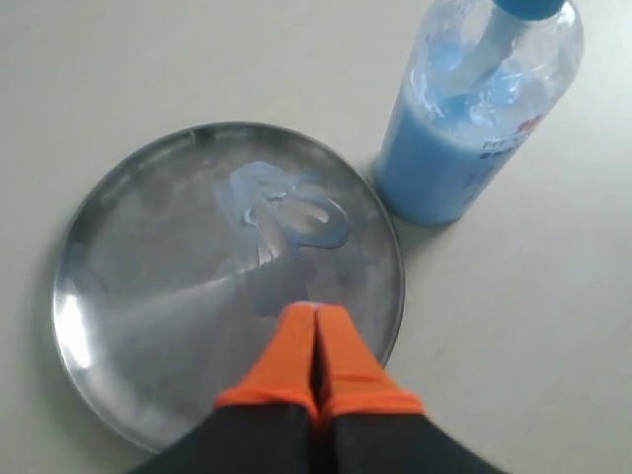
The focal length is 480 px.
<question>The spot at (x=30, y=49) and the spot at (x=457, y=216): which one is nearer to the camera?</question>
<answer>The spot at (x=457, y=216).</answer>
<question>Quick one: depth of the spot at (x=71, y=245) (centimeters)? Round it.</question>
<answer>Approximately 37 cm.</answer>
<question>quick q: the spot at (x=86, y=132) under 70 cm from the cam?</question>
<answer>Yes.</answer>
